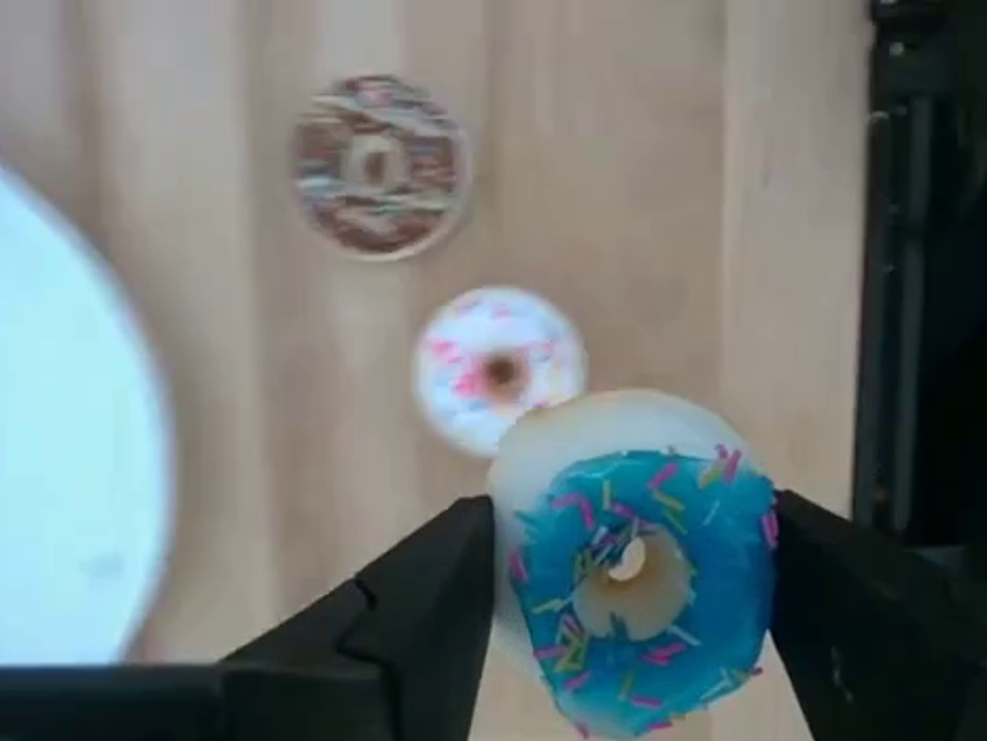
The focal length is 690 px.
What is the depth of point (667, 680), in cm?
9.4
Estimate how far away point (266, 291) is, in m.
0.20
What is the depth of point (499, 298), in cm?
19.3
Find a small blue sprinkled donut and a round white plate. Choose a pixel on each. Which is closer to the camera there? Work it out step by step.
Small blue sprinkled donut: at (631, 495), depth: about 9.0 cm
Round white plate: at (20, 417), depth: about 19.8 cm
Comparison: 9.0 < 19.8
Closer: small blue sprinkled donut
